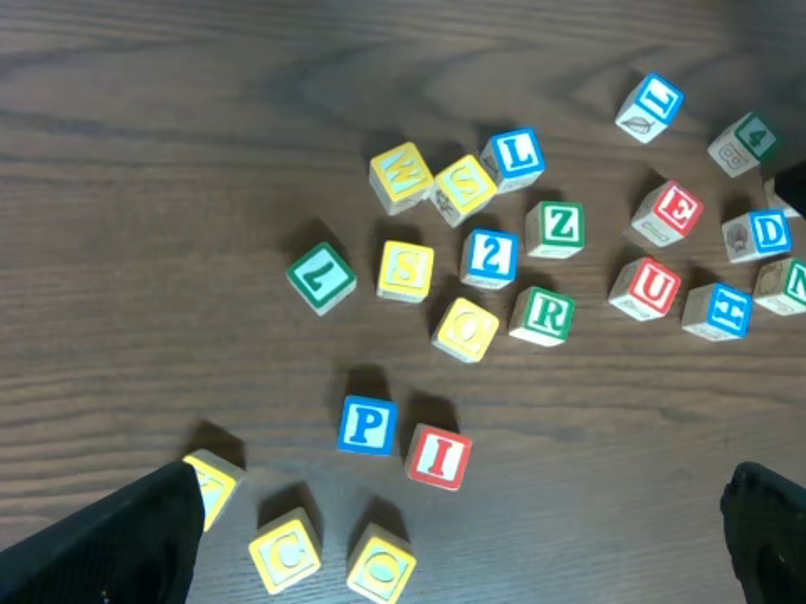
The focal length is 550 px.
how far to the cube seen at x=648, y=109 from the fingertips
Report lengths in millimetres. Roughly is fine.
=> 356
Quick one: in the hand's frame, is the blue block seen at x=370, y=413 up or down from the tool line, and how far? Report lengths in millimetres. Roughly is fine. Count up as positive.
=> -122
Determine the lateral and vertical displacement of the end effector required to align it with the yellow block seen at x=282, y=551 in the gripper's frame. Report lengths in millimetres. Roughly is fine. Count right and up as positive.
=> (-93, -176)
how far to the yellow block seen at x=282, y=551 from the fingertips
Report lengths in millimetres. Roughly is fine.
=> 239
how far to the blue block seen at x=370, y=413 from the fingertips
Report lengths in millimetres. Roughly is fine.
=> 223
